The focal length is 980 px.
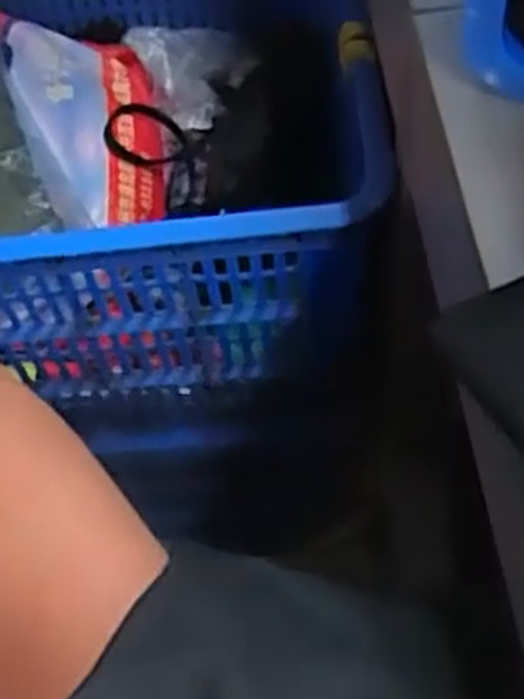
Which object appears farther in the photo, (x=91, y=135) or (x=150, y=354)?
(x=91, y=135)

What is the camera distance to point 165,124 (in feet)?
2.917

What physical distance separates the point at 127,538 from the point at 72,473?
3.1cm

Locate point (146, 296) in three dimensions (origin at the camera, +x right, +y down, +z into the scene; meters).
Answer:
(-0.081, -0.038, 0.685)

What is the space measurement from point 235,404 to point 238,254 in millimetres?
236

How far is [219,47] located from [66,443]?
25.80 inches

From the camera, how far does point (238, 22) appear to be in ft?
2.919

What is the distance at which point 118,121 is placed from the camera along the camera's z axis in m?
0.853

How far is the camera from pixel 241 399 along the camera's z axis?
0.826 metres

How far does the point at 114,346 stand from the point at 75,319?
0.181ft

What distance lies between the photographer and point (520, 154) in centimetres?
44.8

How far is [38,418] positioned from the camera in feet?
1.188

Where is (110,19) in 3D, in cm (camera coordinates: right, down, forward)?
(-14.7, -31.5, 89.7)

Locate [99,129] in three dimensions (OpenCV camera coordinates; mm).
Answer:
(-147, -197, 856)

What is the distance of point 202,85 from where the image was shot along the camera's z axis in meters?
0.932

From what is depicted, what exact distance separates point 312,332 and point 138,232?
226mm

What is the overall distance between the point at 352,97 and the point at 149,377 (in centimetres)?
27.2

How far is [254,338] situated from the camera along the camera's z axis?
2.500ft

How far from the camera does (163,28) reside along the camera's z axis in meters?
0.904
